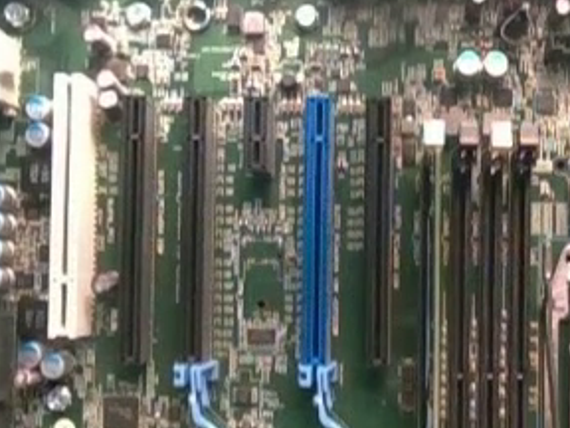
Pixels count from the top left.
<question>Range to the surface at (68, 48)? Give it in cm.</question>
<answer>~29.1 cm</answer>
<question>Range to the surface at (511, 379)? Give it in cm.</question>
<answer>~25.7 cm</answer>
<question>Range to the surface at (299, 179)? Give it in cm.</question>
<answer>~27.6 cm</answer>
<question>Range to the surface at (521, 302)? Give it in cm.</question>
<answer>~26.0 cm</answer>
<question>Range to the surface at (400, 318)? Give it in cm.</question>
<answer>~26.7 cm</answer>
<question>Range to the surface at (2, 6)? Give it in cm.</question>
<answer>~29.6 cm</answer>
